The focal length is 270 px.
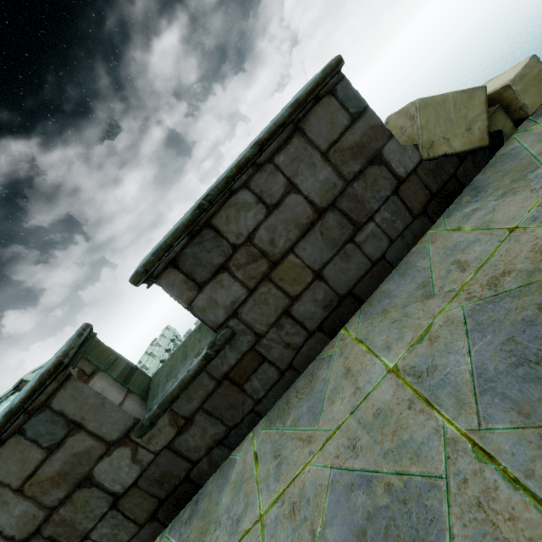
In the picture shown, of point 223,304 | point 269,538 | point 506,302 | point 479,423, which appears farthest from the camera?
point 223,304

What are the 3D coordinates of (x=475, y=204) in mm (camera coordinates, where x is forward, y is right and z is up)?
(2238, 1689, 549)

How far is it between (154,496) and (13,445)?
1165mm

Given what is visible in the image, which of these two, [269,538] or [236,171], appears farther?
[236,171]

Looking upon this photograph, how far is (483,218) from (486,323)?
101cm

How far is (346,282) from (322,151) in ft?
3.72

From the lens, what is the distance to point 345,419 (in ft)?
5.64

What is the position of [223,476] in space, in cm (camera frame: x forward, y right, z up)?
(226, -39, -171)

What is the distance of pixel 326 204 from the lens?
7.52 feet

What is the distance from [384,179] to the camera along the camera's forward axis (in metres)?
2.36

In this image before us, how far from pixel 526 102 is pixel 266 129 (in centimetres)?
229

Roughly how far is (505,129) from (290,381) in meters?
3.06

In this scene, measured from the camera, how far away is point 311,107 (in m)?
2.19

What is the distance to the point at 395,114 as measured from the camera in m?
2.60

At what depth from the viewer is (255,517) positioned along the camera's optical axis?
1.73m

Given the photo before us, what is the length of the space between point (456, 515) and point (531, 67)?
11.0 feet

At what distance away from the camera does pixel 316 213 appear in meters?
2.29

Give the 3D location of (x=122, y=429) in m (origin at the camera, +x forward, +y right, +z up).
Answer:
(2.20, -1.21, -1.29)

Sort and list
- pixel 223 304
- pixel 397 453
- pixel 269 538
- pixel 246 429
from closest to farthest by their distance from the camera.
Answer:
pixel 397 453, pixel 269 538, pixel 223 304, pixel 246 429

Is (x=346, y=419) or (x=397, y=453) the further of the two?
(x=346, y=419)

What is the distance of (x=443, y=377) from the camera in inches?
56.3

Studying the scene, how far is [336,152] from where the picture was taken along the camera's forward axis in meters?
2.26

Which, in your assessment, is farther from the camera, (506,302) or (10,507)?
(10,507)
